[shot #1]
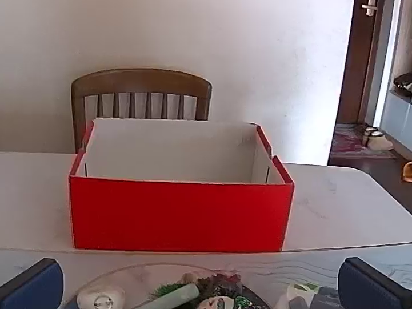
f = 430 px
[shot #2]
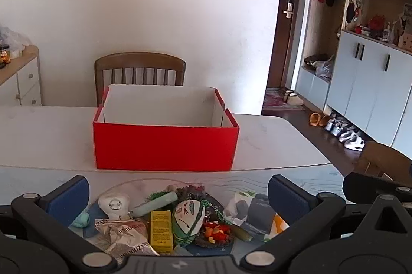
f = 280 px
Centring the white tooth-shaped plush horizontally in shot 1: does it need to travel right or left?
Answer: right
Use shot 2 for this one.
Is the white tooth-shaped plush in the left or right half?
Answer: left
